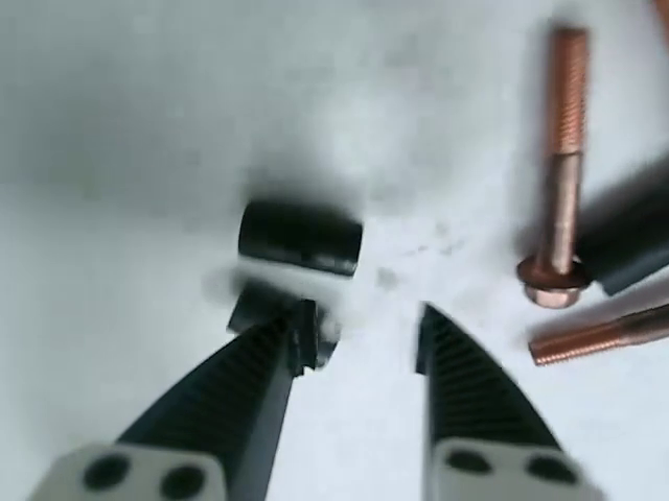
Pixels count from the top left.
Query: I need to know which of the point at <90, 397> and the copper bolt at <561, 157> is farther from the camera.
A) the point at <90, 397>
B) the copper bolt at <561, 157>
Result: A)
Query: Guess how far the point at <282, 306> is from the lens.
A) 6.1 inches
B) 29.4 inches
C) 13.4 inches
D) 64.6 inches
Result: A)
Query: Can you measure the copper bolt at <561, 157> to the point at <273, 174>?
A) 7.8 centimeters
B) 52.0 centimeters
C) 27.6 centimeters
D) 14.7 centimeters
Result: A)
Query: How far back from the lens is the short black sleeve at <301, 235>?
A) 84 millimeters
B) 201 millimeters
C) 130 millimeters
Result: C)
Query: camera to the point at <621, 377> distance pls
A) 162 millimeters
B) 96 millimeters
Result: A)
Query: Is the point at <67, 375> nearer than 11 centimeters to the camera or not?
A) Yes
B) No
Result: B)
